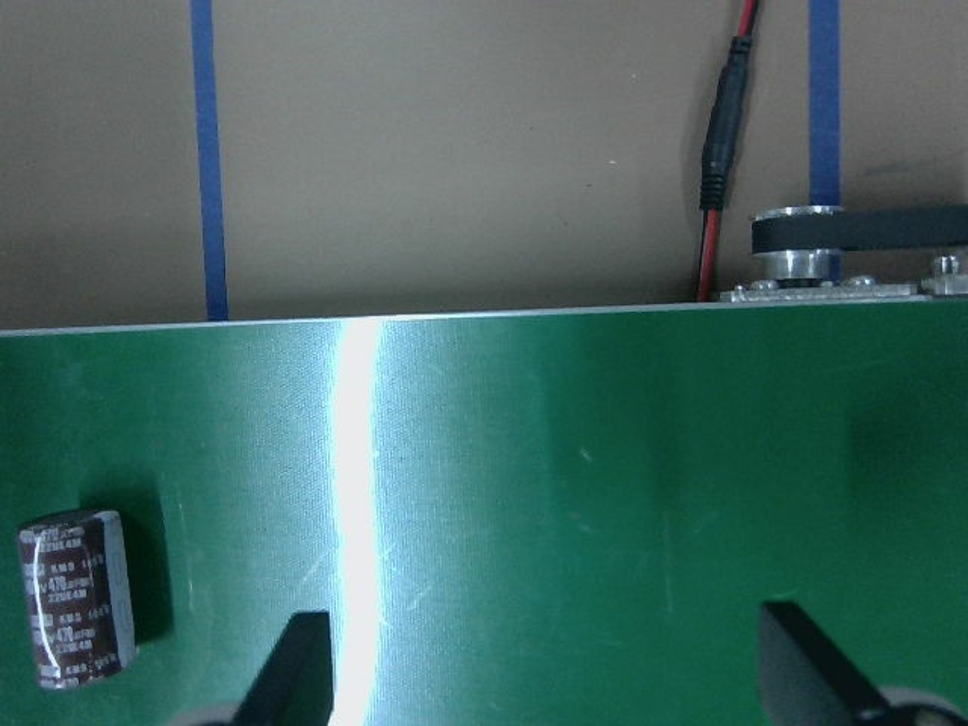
Could you estimate how far the capacitor is from the fingertips of the gripper? 15.7 cm
